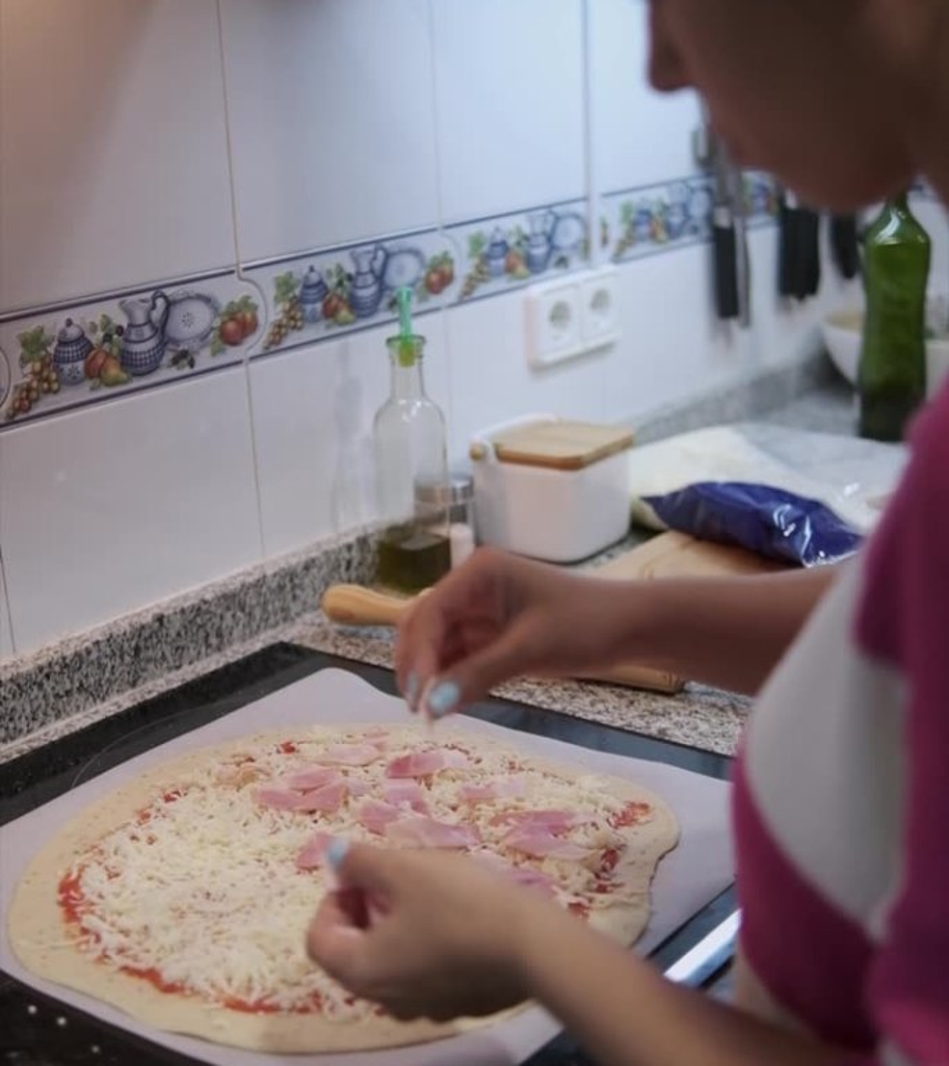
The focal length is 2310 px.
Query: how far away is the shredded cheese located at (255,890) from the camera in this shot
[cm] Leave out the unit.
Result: 150
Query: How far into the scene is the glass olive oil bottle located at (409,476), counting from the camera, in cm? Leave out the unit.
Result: 195
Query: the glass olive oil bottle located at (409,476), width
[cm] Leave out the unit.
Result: 6
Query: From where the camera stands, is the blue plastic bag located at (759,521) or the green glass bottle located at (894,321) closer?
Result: blue plastic bag
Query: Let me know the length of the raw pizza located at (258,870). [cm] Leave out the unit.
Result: 44
